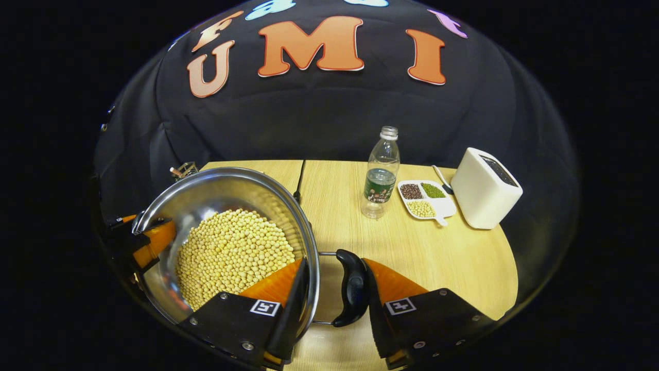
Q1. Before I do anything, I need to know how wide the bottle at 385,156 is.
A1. 5.4 cm, roughly.

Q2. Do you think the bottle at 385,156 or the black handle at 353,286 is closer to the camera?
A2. The black handle is nearer the lens.

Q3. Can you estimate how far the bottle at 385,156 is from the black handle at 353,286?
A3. approx 23.6 cm

